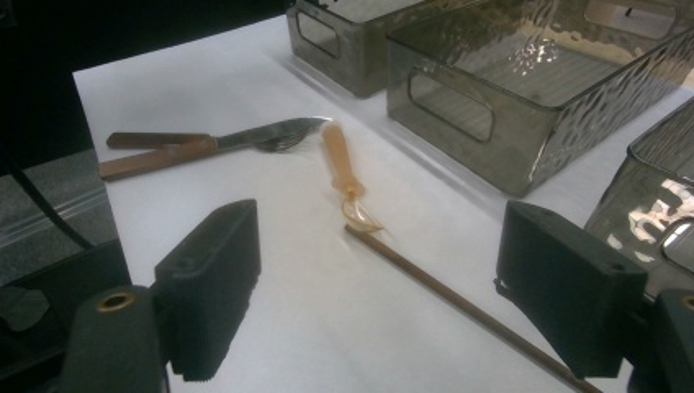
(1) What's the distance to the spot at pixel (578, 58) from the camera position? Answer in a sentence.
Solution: The spot at pixel (578, 58) has a depth from the camera of 0.397 meters.
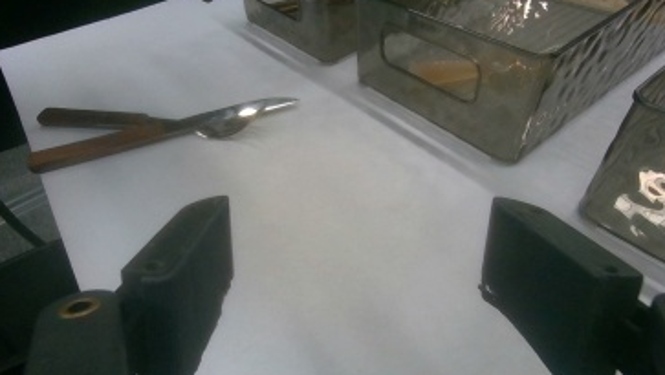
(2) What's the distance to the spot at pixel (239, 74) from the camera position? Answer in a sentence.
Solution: The spot at pixel (239, 74) has a depth from the camera of 0.365 meters.
